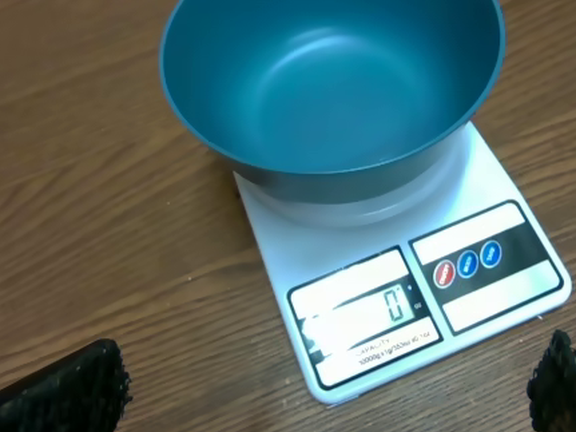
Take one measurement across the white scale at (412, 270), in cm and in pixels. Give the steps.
True span ≈ 14.9 cm
Edge pixels: (276, 294), (524, 201)
Span in pixels = √((524 - 276)² + (294 - 201)²) = 265 px
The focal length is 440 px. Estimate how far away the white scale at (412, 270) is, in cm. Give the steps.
Depth = focal length × true span / span in pixels = 440 × 14.9 / 265 = 24.7 cm
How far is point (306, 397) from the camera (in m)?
0.229
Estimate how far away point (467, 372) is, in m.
0.229
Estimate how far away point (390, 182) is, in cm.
19.9
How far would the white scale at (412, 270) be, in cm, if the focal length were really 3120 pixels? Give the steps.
Depth = focal length × true span / span in pixels = 3120 × 14.9 / 265 = 175.4 cm
